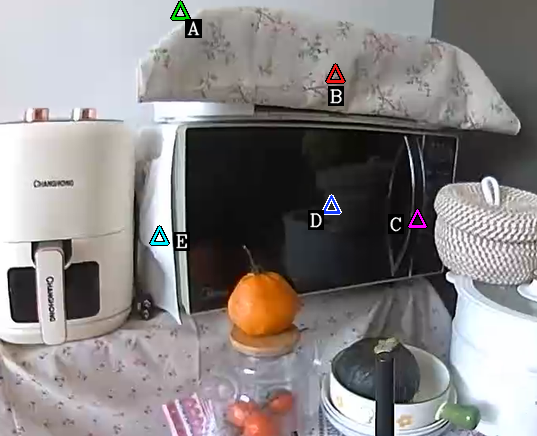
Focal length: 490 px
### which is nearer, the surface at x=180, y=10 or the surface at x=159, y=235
surface at x=159, y=235

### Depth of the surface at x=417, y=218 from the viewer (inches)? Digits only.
29.9

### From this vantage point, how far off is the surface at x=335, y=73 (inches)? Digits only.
24.8

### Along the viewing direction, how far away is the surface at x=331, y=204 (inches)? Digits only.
27.8

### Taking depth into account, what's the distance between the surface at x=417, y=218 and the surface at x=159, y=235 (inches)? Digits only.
15.7

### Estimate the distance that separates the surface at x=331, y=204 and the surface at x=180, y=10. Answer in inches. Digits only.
19.5

